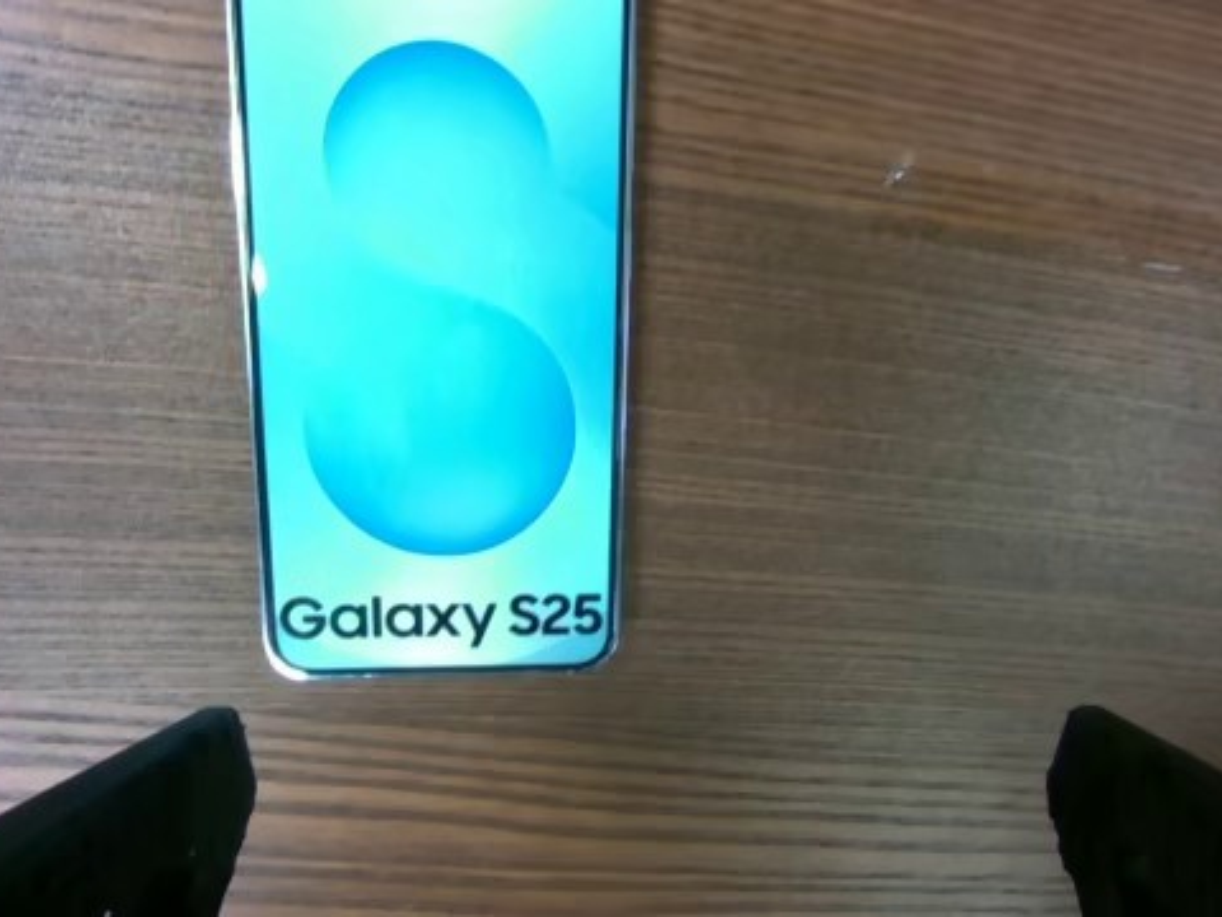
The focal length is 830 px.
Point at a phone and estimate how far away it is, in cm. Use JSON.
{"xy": [434, 113], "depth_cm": 15.1}
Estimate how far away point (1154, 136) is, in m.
0.180
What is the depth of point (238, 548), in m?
0.165
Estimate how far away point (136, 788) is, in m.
0.074
